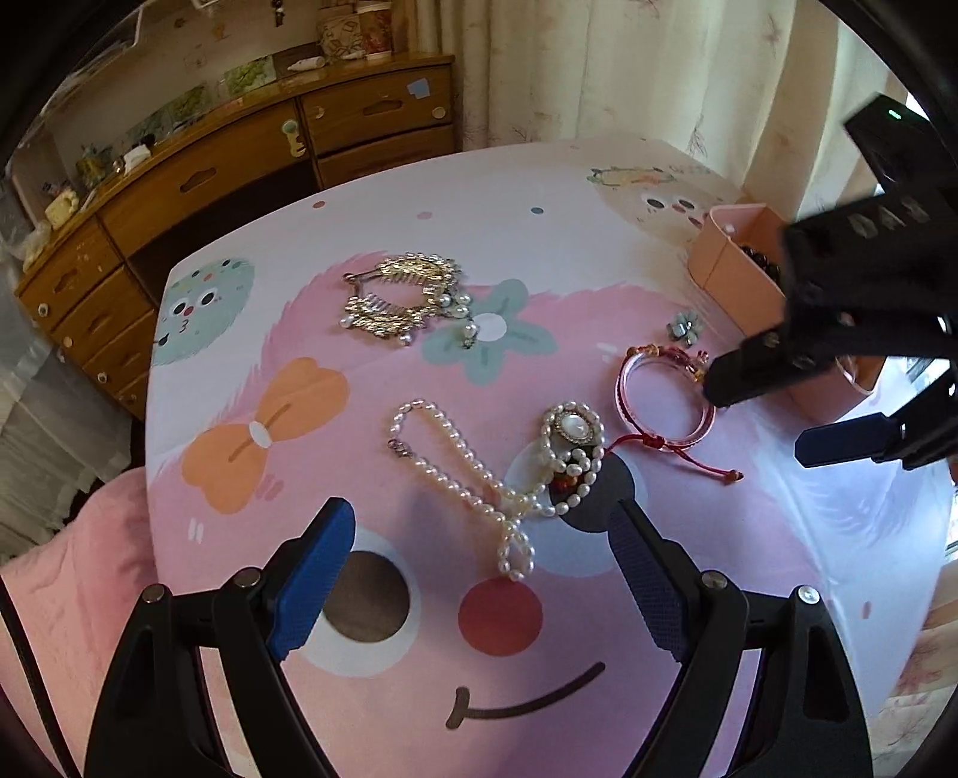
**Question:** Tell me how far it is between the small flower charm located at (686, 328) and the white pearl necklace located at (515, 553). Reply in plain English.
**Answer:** The estimated distance from the white pearl necklace located at (515, 553) to the small flower charm located at (686, 328) is 160 millimetres.

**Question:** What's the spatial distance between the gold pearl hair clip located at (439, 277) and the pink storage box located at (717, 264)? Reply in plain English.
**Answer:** The gold pearl hair clip located at (439, 277) and the pink storage box located at (717, 264) are 191 millimetres apart.

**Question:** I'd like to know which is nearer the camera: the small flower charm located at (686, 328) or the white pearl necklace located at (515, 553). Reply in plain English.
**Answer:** In the comparison between the small flower charm located at (686, 328) and the white pearl necklace located at (515, 553), the closer to the camera is the white pearl necklace.

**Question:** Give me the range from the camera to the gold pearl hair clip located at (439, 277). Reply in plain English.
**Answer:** The range from the camera to the gold pearl hair clip located at (439, 277) is 218 millimetres.

